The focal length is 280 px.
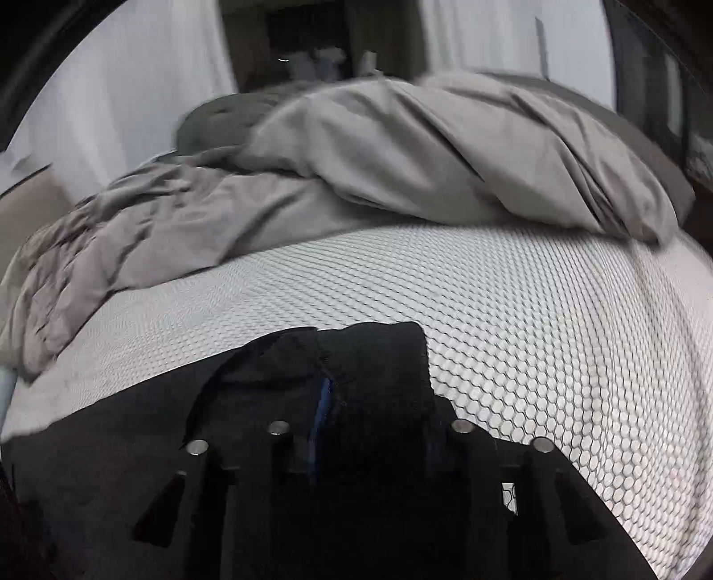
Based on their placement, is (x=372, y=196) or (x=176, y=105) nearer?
(x=372, y=196)

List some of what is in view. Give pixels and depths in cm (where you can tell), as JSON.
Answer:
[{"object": "pants", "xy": [379, 357]}, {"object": "duvet", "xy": [401, 170], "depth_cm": 26.1}]

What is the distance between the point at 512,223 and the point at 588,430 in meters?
0.231

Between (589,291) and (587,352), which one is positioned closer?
(587,352)

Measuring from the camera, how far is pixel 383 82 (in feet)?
0.715

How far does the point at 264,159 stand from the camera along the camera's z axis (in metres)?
0.325

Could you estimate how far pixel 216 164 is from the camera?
14.12 inches

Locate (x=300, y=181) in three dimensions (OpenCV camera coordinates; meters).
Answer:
(-0.085, -0.154, 0.317)

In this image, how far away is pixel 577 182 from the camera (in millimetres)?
195

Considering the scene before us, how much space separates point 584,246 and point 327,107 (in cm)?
31.6

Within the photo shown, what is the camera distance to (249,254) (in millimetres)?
328

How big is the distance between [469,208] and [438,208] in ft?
0.113

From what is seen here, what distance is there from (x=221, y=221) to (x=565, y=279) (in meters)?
0.401

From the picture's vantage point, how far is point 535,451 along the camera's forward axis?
6.3 cm

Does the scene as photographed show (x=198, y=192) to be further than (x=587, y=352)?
Yes

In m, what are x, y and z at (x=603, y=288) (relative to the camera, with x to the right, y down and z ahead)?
(0.208, -0.014, 0.176)

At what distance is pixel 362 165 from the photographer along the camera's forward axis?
0.883ft

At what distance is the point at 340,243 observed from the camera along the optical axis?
299 millimetres
